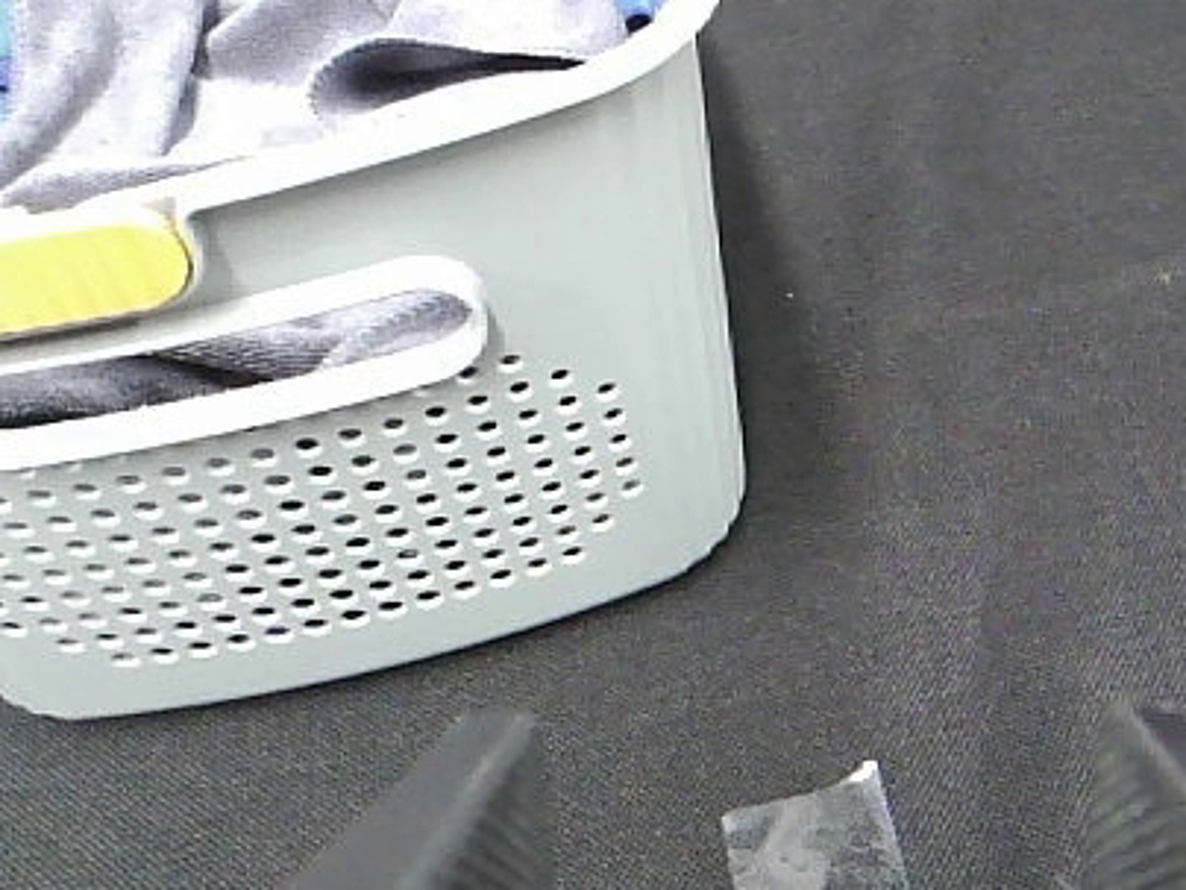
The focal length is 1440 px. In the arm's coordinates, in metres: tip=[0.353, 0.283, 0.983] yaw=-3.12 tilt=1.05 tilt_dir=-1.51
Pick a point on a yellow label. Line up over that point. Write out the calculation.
Yellow label: pixel (24, 286)
Going straight down, the gripper lands: below the image
Error right in the image ≈ -0.152 m
Error up in the image ≈ 0.147 m
Image right, in the arm's axes = (cos(yaw), sin(yaw)) = (cos(-3.12), sin(-3.12)) = (-1.000, -0.022)
Image up, in the arm's axes = (-sin(yaw), cos(yaw)) = (0.022, -1.000)
Move = error right × image right + error up × image up = -0.152 × (-1.000, -0.022) + 0.147 × (0.022, -1.000) = (0.155, -0.144) m
Goal = tip + move = (0.353, 0.283) + (0.155, -0.144) = (0.508, 0.139) m
Distance to move = √(0.155² + (-0.144)²) = 0.212 m
Already lined up (within 0.02 m)? 0.212 ≥ 0.02, so no
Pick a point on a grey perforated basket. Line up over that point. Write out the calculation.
Grey perforated basket: pixel (321, 530)
Going straight down, the gripper lands: below the image
Error right in the image ≈ -0.131 m
Error up in the image ≈ 0.162 m
Image right, in the arm's axes = (cos(yaw), sin(yaw)) = (cos(-3.12), sin(-3.12)) = (-1.000, -0.022)
Image up, in the arm's axes = (-sin(yaw), cos(yaw)) = (0.022, -1.000)
Move = error right × image right + error up × image up = -0.131 × (-1.000, -0.022) + 0.162 × (0.022, -1.000) = (0.135, -0.159) m
Goal = tip + move = (0.353, 0.283) + (0.135, -0.159) = (0.488, 0.124) m
Distance to move = √(0.135² + (-0.159)²) = 0.209 m
Already lined up (within 0.02 m)? 0.209 ≥ 0.02, so no
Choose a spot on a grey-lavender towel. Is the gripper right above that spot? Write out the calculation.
Grey-lavender towel: pixel (321, 13)
Going straight down, the gripper lands: below the image
Error right in the image ≈ -0.171 m
Error up in the image ≈ 0.371 m
Image right, in the arm's axes = (cos(yaw), sin(yaw)) = (cos(-3.12), sin(-3.12)) = (-1.000, -0.022)
Image up, in the arm's axes = (-sin(yaw), cos(yaw)) = (0.022, -1.000)
Move = error right × image right + error up × image up = -0.171 × (-1.000, -0.022) + 0.371 × (0.022, -1.000) = (0.179, -0.367) m
Goal = tip + move = (0.353, 0.283) + (0.179, -0.367) = (0.532, -0.084) m
Distance to move = √(0.179² + (-0.367)²) = 0.408 m
Lined up (within 0.02 m)? 0.408 ≥ 0.02, so no
